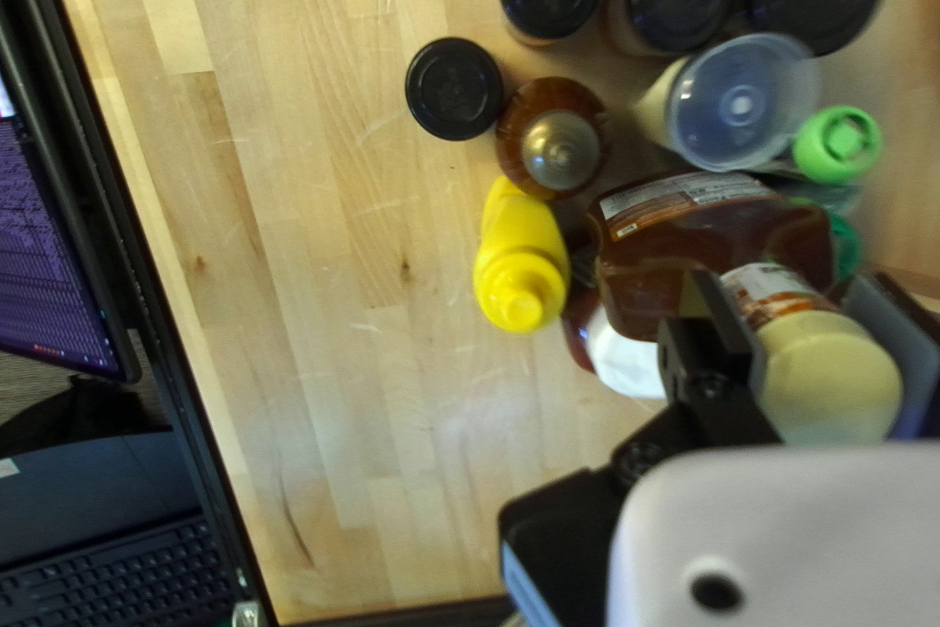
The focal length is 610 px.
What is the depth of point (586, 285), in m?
0.317
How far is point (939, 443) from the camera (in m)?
0.094
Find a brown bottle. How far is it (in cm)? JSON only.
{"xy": [687, 221], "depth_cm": 22.0}
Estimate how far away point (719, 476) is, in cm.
8.9
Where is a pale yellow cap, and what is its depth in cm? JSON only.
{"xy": [830, 397], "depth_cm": 13.5}
